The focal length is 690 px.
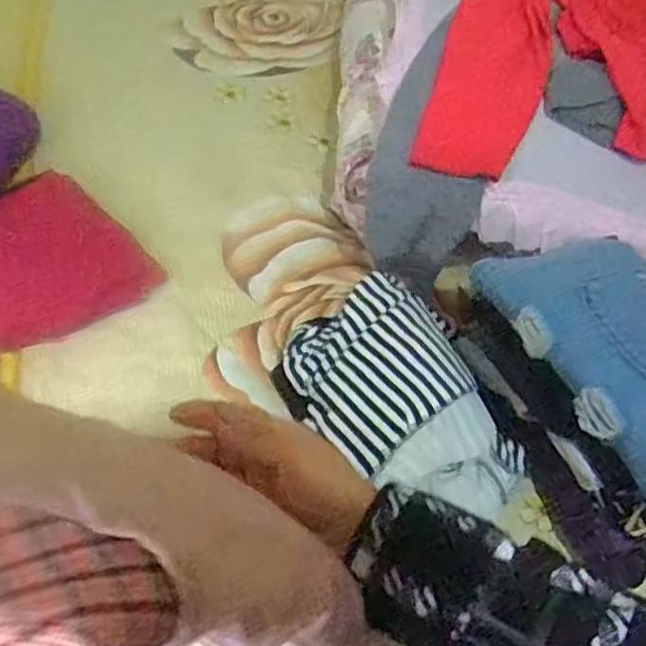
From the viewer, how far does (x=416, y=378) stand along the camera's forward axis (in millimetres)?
660

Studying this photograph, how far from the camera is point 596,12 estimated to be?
716mm

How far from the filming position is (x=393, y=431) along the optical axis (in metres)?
0.625

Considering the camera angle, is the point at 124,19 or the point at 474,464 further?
the point at 124,19

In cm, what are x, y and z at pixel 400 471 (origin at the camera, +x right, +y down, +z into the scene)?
(6.7, 12.9, 60.6)

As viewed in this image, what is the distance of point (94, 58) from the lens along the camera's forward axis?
987 millimetres

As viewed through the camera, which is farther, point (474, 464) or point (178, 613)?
point (474, 464)

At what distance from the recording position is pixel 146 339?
726 millimetres

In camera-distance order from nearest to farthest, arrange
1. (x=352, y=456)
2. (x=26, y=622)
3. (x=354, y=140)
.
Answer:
(x=26, y=622) < (x=352, y=456) < (x=354, y=140)

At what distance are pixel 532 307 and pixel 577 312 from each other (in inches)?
1.50

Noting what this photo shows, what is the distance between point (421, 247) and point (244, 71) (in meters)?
0.451

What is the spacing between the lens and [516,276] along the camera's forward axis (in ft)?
1.979

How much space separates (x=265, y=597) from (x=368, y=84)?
29.39 inches

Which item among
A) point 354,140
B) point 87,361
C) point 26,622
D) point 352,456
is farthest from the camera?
point 354,140

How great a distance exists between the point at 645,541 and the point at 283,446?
0.414 m

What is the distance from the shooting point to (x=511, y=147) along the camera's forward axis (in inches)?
25.73

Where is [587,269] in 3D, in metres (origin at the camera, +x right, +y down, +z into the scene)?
(0.234, -0.047, 0.600)

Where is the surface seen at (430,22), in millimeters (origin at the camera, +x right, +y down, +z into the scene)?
(122, -341, 762)

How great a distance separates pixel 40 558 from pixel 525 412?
0.545 meters

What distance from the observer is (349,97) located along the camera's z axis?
34.04 inches

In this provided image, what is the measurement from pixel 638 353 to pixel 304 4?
0.828m

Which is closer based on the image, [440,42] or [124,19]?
[440,42]

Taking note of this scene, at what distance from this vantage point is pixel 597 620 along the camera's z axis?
31.7 centimetres
